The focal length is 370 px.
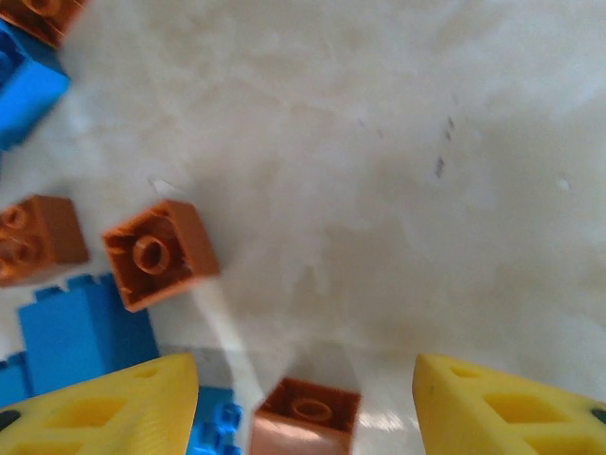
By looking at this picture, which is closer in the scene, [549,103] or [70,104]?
[549,103]

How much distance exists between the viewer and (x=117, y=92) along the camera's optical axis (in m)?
0.17

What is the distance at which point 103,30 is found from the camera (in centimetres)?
17.2

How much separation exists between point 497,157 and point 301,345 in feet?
0.32

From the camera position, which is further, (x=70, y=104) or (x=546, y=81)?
(x=70, y=104)

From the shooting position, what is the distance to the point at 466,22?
0.13 m

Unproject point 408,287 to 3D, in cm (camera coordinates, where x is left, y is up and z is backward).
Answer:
(-3.8, -2.0, -13.5)

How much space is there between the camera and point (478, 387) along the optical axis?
0.07m

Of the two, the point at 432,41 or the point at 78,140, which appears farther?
the point at 78,140

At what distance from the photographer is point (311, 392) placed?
14.0 cm

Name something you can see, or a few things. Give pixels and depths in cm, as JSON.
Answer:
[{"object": "brown brick", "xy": [305, 417], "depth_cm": 12.3}]

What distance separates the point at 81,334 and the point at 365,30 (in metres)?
0.15

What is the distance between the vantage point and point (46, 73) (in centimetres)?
16.0

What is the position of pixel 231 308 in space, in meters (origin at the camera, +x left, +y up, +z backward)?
(0.029, -0.031, -0.151)

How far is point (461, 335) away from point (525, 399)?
6.1 centimetres

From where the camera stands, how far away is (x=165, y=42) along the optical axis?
0.16m

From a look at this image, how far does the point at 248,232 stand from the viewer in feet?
0.49

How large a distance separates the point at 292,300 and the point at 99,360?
7.1 cm
